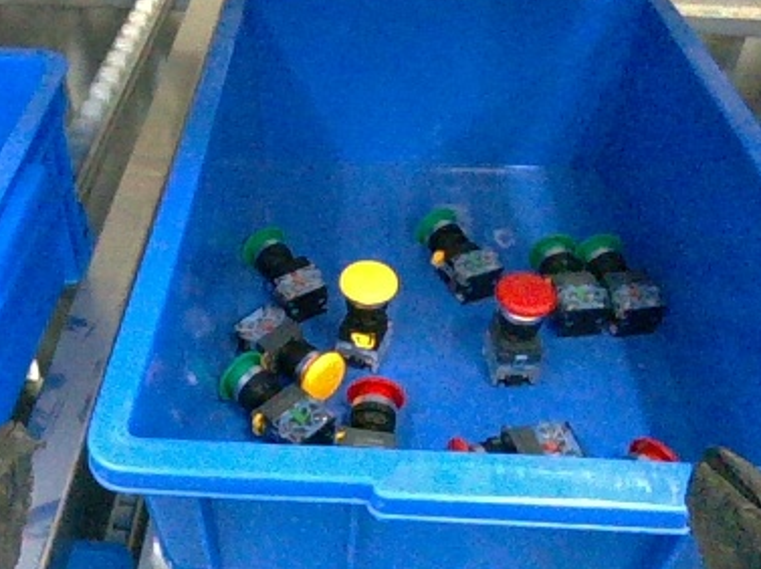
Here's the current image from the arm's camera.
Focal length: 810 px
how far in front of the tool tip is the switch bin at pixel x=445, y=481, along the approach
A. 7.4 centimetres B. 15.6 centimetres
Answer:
B.
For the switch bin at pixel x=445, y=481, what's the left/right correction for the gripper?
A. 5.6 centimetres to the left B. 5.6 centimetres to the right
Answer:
B.
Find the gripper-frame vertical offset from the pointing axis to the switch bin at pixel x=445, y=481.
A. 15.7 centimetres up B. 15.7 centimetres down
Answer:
B.
